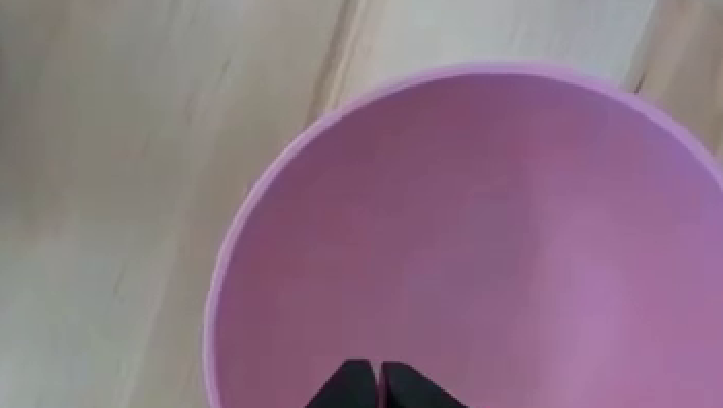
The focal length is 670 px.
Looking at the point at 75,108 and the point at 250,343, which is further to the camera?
the point at 75,108

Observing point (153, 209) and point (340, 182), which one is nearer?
point (340, 182)

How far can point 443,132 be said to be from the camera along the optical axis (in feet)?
0.68

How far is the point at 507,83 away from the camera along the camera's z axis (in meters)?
0.17

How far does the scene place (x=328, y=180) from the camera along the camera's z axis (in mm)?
194

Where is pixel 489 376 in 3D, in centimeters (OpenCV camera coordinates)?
(4.7, 6.4, 24.6)

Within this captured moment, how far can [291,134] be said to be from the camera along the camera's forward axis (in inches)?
9.55

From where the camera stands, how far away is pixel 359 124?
179 mm

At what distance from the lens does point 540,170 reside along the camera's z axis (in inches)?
9.16

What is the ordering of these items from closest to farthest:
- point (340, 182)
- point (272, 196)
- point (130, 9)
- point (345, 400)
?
1. point (345, 400)
2. point (272, 196)
3. point (340, 182)
4. point (130, 9)

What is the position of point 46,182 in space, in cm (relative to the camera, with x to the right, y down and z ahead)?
(-11.8, -0.8, 24.3)

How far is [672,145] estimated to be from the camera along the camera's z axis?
0.17m

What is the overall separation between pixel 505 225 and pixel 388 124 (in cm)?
7.7

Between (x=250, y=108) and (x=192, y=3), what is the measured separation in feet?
0.14

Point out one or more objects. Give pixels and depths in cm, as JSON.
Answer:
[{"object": "pink bowl", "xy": [515, 287], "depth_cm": 24.4}]

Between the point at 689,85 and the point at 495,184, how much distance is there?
0.07m

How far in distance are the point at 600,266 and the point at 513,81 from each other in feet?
0.33

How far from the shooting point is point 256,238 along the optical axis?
0.18 m
